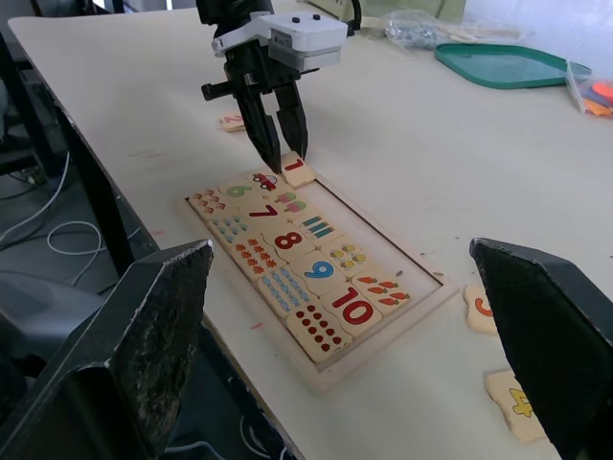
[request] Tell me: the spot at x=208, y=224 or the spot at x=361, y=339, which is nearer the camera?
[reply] spot at x=361, y=339
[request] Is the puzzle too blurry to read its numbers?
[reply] No, the numbers on the puzzle are clear enough to read.
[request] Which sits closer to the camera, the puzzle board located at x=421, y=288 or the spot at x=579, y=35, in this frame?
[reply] puzzle board located at x=421, y=288
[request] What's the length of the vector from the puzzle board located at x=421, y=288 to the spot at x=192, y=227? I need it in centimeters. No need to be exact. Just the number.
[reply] 17
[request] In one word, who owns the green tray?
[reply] Unknown
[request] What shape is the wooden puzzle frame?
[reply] The wooden puzzle frame is rectangular.
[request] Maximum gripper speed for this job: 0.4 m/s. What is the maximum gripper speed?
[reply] The maximum gripper speed is 0.4 m/s.
